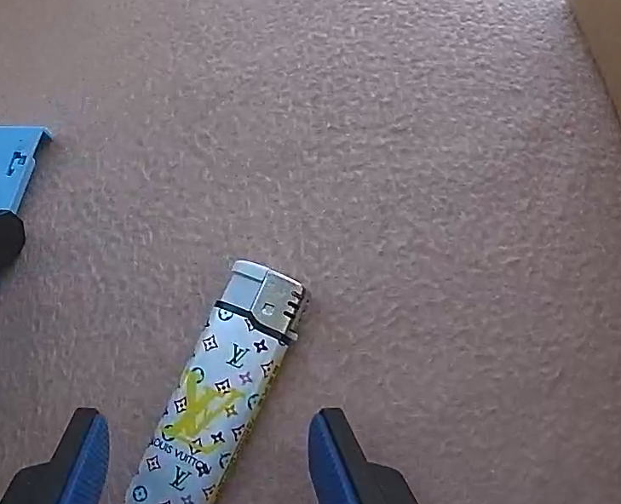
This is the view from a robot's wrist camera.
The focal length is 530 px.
[request] What's the camera's distance to pixel x=489, y=128? Give it in inches. Number only.
[reply] 6.3
[request] Check which of pixel x=379, y=95 and pixel x=569, y=311 is farther from the camera.
[reply] pixel x=379, y=95
[request] Checking: how far is pixel x=549, y=115 from my camera right now? Give it in inches. Number only.
[reply] 6.3
[request] Please report the distance between the lens and pixel x=264, y=447. Give it in inches. Number only.
[reply] 5.3
